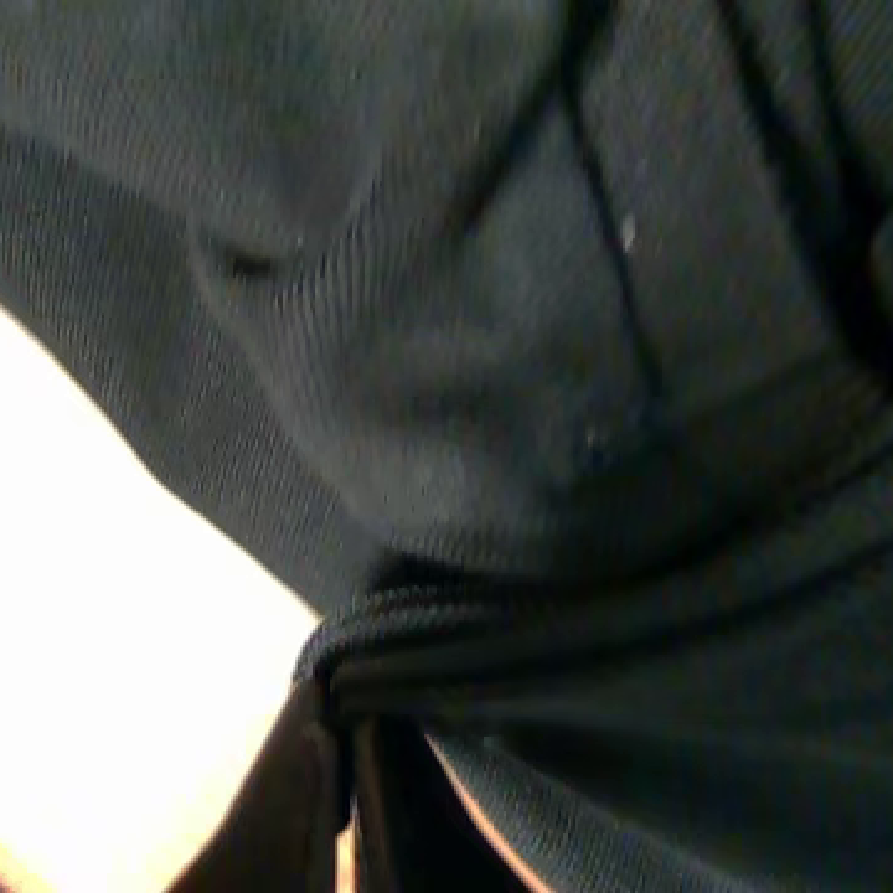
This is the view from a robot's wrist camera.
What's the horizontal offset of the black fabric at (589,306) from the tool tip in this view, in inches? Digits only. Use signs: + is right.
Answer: +0.9
